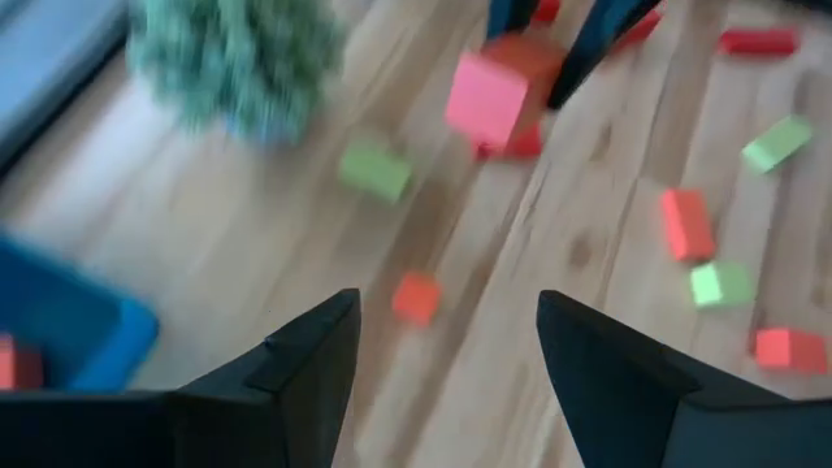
Q1. quick one: in the image, would the red block at (789, 349) go down or up to get to the orange-red block at (689, 233)?
A1. Up

Q2. To line up with the gripper, should the orange-red block at (689, 233) travel right or left across the picture?
A2. Left

Q3. which way should the gripper go, right or left, to line up with the red block at (789, 349)?
A3. Right

